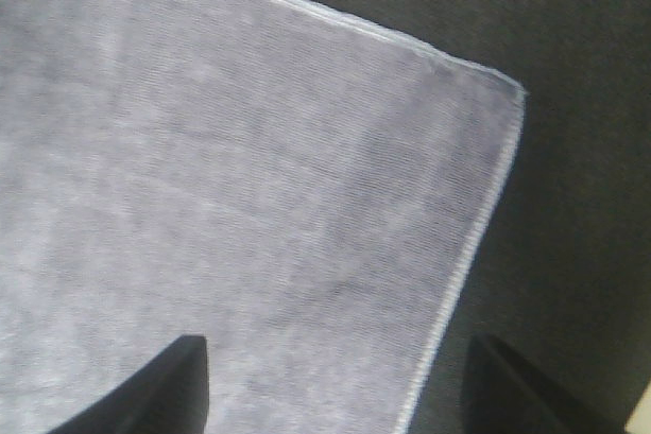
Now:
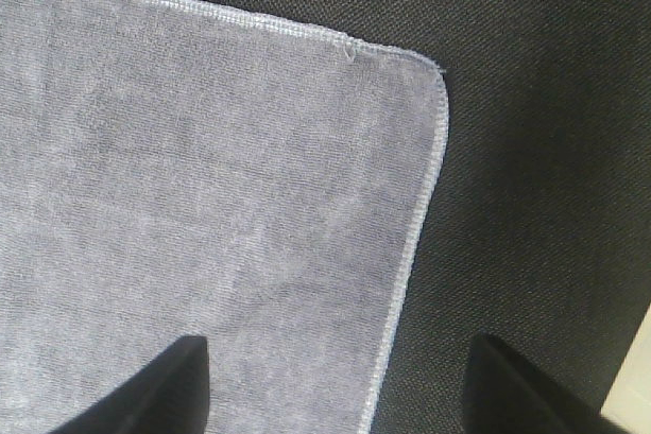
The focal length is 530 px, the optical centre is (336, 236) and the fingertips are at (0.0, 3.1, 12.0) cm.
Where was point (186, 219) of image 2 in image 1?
[248, 208]
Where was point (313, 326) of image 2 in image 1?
[362, 326]
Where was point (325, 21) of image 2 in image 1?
[410, 31]
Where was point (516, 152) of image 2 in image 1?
[573, 176]
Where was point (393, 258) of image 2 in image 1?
[447, 267]
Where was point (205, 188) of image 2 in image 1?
[271, 180]
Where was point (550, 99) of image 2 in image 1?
[609, 129]
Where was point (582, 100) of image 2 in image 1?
[638, 134]
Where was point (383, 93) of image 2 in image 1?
[457, 106]
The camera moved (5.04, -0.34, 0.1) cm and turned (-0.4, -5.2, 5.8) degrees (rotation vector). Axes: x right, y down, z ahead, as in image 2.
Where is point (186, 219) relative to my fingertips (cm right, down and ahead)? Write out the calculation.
In image 1: (248, 208)
Lens distortion: small
Without the rotation = (248, 208) rotated by (0.4, 5.2, -5.8) degrees = (294, 211)
Disparity in x = 294 - 186 = 108 px
Pixels from centre = 294 - 336 = -42 px
Depth = (focal length * move right - pixels from centre * move ahead) / disparity = (530 * 5.04 - (-42) * 0.1) / 108 = (2671.2 - (-4.2)) / 108 = 2675.4 / 108 = 24.8 cm
Right of the camera = (x - centre x) * depth / focal length = (186 - 336) * 24.8 / 530 = -7.0 cm
Down from the camera = (y - centre y) * depth / focal length = (219 - 236) * 24.8 / 530 = -0.8 cm
Offset = (right, down, depth) - fingertips = (-7.0, -0.8, 24.8) - (0.0, 3.1, 12.0) = (-7.0, -3.9, 12.8) cm
Would closing now pinch that exact spot? no
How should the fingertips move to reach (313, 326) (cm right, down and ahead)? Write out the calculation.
In image 1: (362, 326)
Lens distortion: small
Without the rotation = (362, 326) rotated by (0.4, 5.2, -5.8) degrees = (419, 317)
Disparity in x = 419 - 313 = 106 px
Pixels from centre = 419 - 336 = 83 px
Depth = (focal length * move right - pixels from centre * move ahead) / disparity = (530 * 5.04 - 83 * 0.1) / 106 = (2671.2 - 8.3) / 106 = 2662.9 / 106 = 25.1 cm
Right of the camera = (x - centre x) * depth / focal length = (313 - 336) * 25.1 / 530 = -1.1 cm
Down from the camera = (y - centre y) * depth / focal length = (326 - 236) * 25.1 / 530 = 4.3 cm
Offset = (right, down, depth) - fingertips = (-1.1, 4.3, 25.1) - (0.0, 3.1, 12.0) = (-1.1, 1.2, 13.1) cm
Would closing now pinch that exact spot? no
